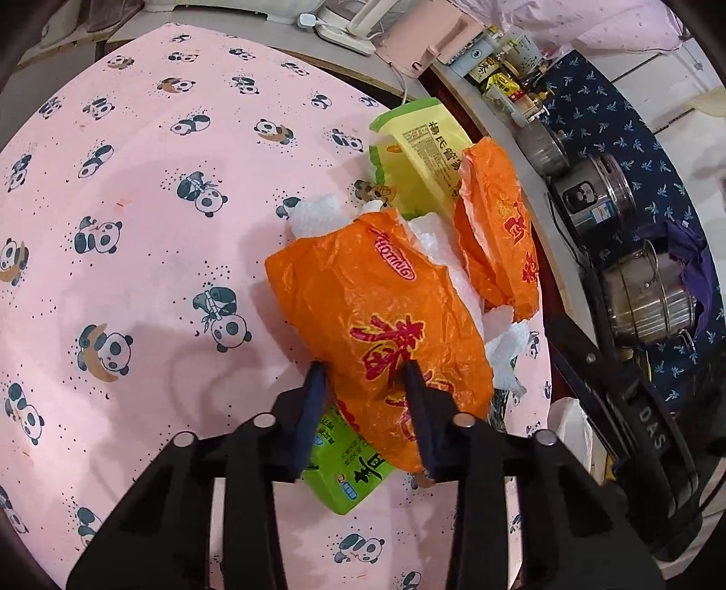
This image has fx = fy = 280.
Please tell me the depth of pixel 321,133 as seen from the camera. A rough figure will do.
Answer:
23 cm
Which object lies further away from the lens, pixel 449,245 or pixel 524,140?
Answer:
pixel 524,140
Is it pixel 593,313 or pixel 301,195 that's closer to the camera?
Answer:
pixel 301,195
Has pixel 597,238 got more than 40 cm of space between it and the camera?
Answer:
yes
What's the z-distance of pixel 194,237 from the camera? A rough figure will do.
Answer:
14 cm
